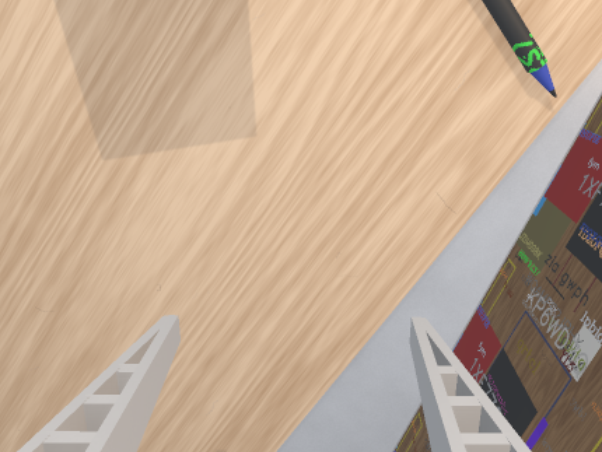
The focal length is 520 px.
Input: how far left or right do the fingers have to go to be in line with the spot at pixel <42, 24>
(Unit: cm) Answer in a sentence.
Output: The lateral move that lines the hand up with the spot at pixel <42, 24> is 9.5 cm to the left.
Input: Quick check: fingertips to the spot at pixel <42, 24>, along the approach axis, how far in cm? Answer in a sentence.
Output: The gripper's remaining advance to be level with the spot at pixel <42, 24> is 5.7 cm.
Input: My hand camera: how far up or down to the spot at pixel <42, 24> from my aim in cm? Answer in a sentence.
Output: In end-effector coordinates, the vertical delta from the gripper's pointing axis to the spot at pixel <42, 24> is 9.2 cm up.
